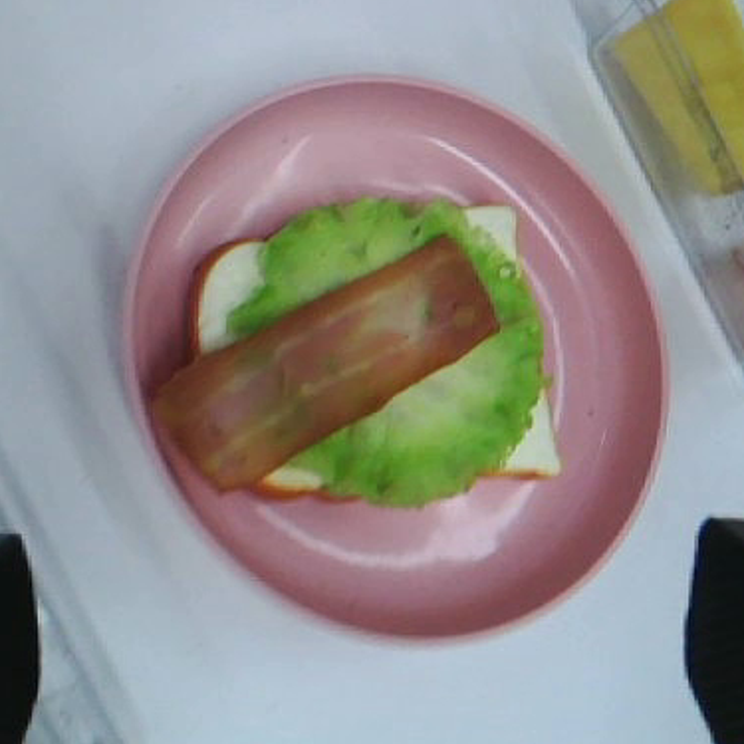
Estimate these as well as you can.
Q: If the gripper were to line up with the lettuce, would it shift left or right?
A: right
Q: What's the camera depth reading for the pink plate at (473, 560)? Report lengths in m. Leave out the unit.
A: 0.367
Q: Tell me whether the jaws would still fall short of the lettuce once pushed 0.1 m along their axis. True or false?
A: true
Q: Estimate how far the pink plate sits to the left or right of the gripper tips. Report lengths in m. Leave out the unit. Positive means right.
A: +0.046
